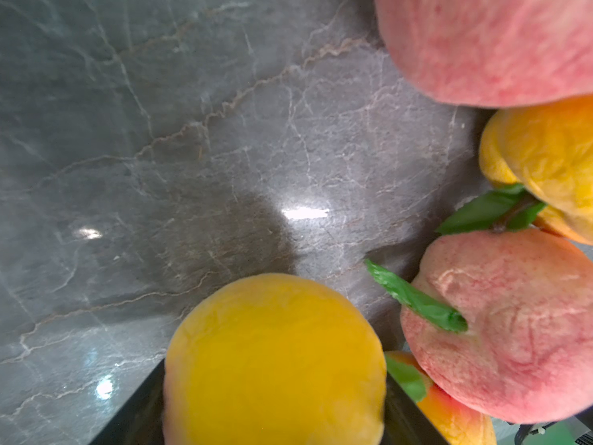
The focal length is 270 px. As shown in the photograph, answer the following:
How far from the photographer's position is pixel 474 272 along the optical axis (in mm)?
121

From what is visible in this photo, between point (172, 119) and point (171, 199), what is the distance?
0.025 meters

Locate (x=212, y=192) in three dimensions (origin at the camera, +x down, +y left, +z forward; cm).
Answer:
(-1.0, 3.0, 9.3)

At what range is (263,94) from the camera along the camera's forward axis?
88 millimetres

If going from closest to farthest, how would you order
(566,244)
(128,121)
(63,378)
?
(128,121) → (63,378) → (566,244)

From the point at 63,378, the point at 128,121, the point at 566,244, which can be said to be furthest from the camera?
the point at 566,244

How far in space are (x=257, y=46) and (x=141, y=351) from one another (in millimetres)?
119

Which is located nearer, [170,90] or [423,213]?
[170,90]

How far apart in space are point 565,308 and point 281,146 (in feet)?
0.373

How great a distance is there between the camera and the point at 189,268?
0.101 m

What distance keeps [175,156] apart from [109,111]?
21mm

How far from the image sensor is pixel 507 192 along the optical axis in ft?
0.416

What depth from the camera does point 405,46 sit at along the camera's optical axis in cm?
7.2

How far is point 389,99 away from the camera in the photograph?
4.25 inches

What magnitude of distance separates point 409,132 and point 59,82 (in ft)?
0.402

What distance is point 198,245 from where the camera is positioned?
99 millimetres

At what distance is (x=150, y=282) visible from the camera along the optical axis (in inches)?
3.82

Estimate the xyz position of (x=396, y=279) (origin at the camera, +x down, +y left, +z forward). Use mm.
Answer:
(26, -47, 134)

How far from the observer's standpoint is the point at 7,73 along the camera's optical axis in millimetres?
59

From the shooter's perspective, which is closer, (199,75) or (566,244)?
(199,75)

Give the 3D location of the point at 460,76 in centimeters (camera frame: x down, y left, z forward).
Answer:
(-3.2, -3.8, 6.7)

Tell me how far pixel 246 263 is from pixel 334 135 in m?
0.060

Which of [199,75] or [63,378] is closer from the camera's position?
[199,75]
